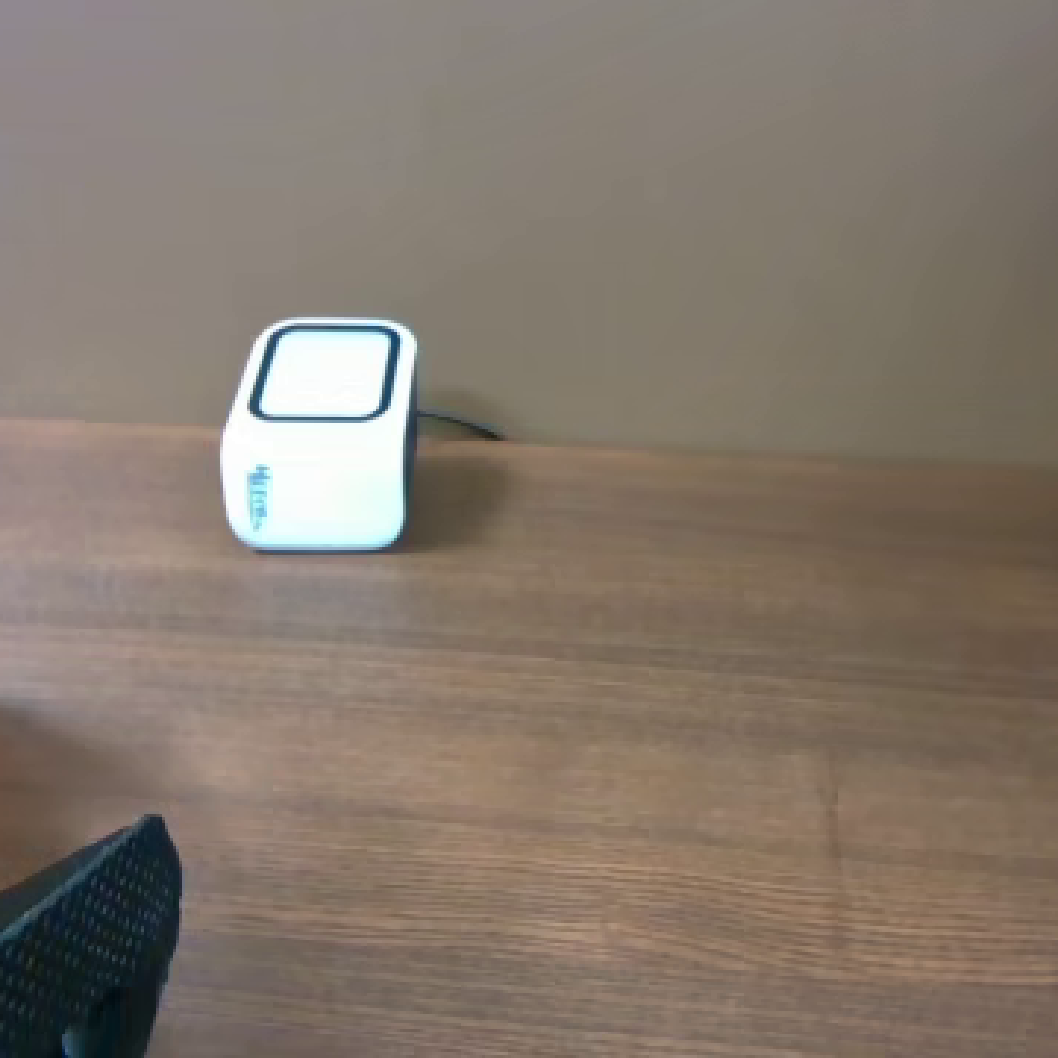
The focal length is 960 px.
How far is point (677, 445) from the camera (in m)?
0.637
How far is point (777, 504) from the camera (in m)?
0.568
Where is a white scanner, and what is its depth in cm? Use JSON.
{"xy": [318, 427], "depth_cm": 47.9}
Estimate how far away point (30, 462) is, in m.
0.574
